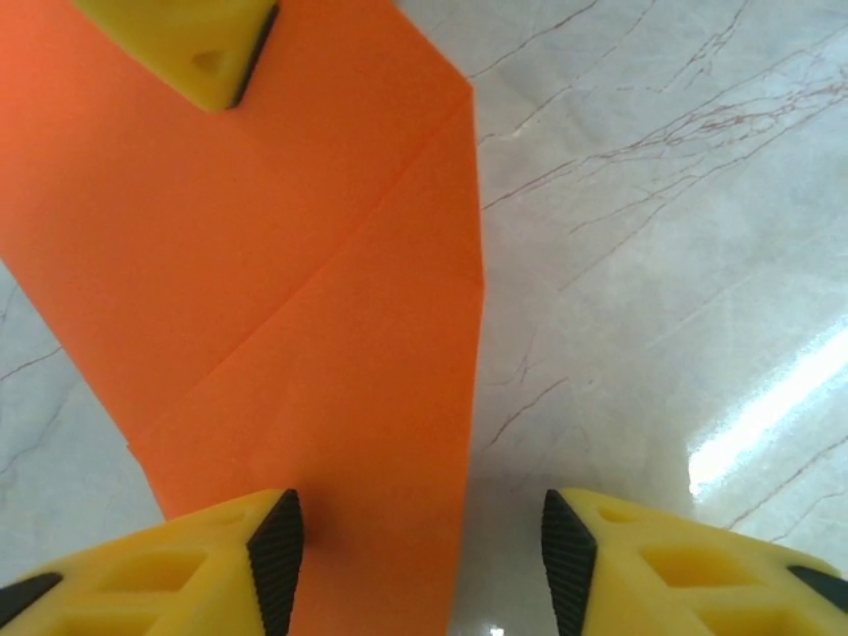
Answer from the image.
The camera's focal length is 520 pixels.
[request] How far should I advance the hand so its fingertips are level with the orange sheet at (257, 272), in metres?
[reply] approx. 0.028 m
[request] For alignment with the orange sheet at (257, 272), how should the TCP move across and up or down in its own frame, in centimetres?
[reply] left 3.2 cm / up 3.6 cm
